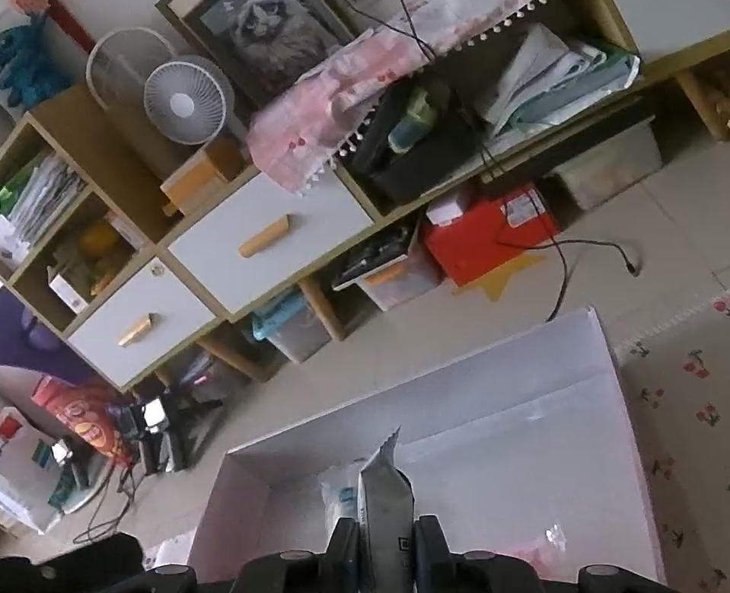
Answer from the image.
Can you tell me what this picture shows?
A dark gripper holds a slim silver-grey packet over a large pale open box on a tiled floor, with a wood-and-white cabinet, a small fan and storage bins behind it.

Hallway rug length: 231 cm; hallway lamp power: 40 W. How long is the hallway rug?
231 cm

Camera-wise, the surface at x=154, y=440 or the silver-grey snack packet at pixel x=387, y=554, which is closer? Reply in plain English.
Pretty sure it's the silver-grey snack packet at pixel x=387, y=554.

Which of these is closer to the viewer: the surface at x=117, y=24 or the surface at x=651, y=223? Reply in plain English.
Should be the surface at x=651, y=223.

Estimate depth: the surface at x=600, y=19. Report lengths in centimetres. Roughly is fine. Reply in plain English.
Estimated at 82cm.

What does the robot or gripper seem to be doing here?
Holding a packet over an open box

